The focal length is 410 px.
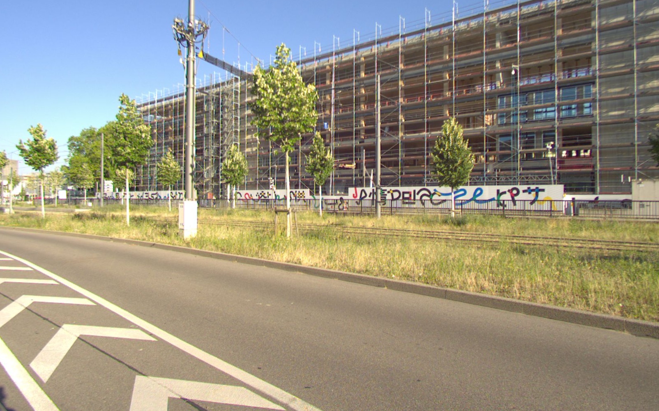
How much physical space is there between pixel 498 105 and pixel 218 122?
42409 mm

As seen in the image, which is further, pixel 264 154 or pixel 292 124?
pixel 264 154

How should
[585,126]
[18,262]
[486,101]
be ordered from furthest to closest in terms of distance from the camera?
[486,101] > [585,126] > [18,262]

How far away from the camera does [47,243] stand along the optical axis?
13.6 m

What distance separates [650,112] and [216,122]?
5799 cm

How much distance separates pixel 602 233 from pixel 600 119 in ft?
83.8

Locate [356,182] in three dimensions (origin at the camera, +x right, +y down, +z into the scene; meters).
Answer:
(3.34, -2.85, 52.49)

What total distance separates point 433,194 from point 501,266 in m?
32.4

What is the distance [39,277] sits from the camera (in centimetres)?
738

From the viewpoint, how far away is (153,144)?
1851 cm

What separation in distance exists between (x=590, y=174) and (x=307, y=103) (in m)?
35.2

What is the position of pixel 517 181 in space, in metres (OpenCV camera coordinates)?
(18.57, -2.29, 41.86)

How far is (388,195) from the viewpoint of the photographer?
1668 inches

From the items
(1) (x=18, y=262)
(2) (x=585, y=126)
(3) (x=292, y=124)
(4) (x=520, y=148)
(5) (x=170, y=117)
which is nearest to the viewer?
(1) (x=18, y=262)

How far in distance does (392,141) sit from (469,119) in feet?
39.4

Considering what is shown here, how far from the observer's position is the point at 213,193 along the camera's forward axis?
6660 centimetres

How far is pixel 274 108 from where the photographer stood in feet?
41.9

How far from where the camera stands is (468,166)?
980 inches

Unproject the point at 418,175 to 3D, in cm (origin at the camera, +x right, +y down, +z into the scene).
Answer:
(1013, -340, 4774)

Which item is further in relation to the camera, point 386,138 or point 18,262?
point 386,138

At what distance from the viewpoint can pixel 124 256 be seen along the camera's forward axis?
10.2m

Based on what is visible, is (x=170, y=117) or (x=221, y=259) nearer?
(x=221, y=259)

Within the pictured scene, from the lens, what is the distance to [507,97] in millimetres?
42258
